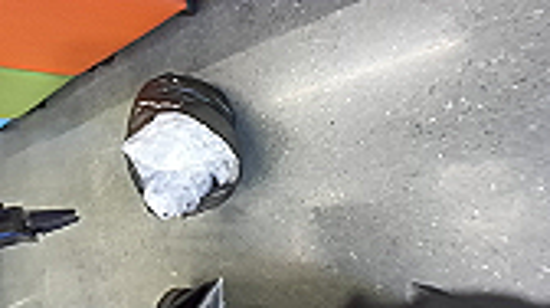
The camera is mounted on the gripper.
Query: Under 20 cm from the camera, the grey floor seen at 368,155? Return a boolean.
Result: false
Query: How far away from the viewer does the point at 60,289 sit (cm)? Just the number.
Result: 140.4
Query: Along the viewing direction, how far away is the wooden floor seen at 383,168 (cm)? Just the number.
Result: wooden floor not found
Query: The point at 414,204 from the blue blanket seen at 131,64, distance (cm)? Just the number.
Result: not in view
